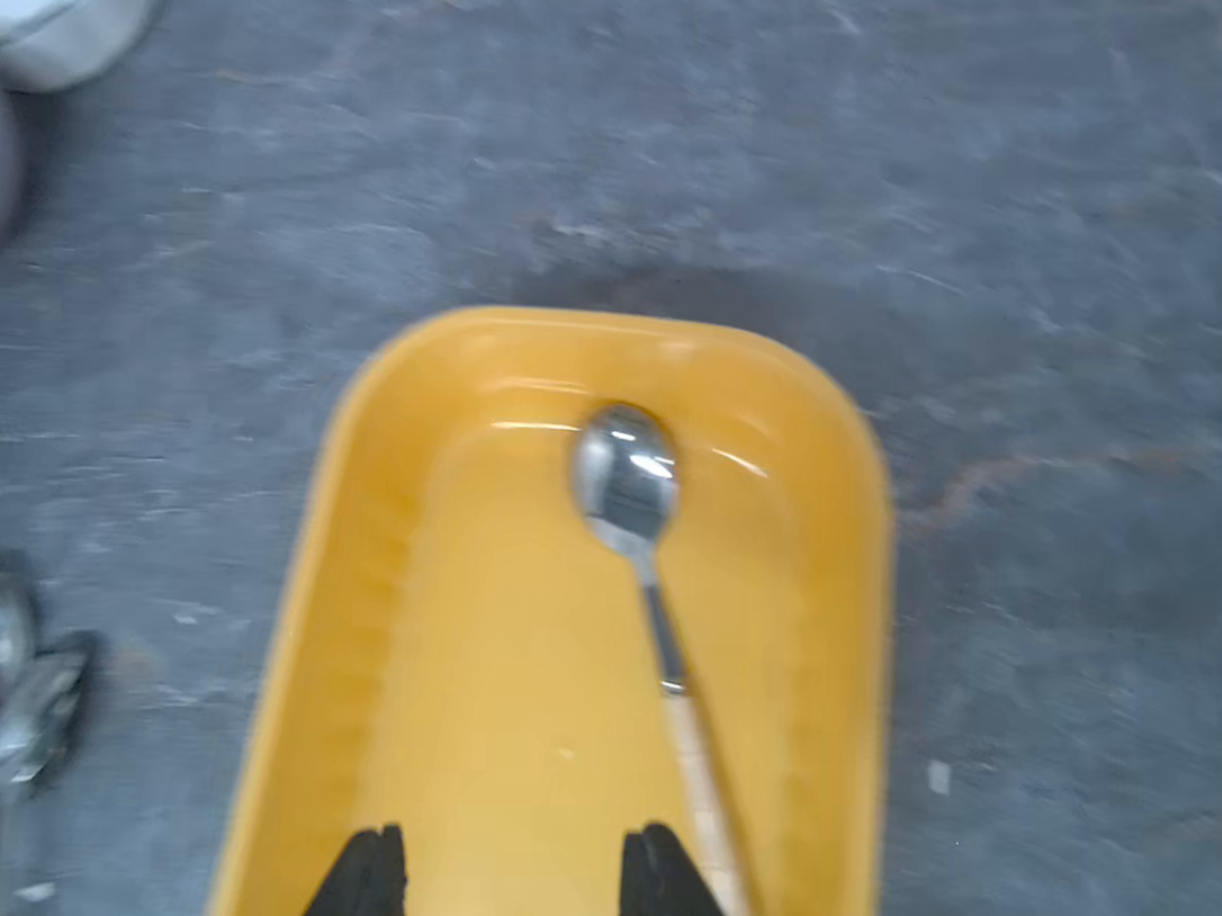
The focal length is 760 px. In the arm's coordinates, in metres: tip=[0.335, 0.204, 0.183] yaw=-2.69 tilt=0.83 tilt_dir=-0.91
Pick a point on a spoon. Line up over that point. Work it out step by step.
Spoon: at (626, 481)
Where the gripper would land: (626, 778)
Offset right in the image ≈ 0.005 m
Offset up in the image ≈ 0.091 m
Image right, in the arm's axes = (cos(yaw), sin(yaw)) = (cos(-2.69), sin(-2.69)) = (-0.900, -0.436)
Image up, in the arm's axes = (-sin(yaw), cos(yaw)) = (0.436, -0.900)
Move = offset right × image right + offset up × image up = 0.005 × (-0.900, -0.436) + 0.091 × (0.436, -0.900) = (0.035, -0.084) m
Goal = tip + move = (0.335, 0.204) + (0.035, -0.084) = (0.370, 0.120) m
Distance to move = √(0.035² + (-0.084)²) = 0.091 m
Lined up before the move (within 0.02 m)? 0.091 ≥ 0.02, so no
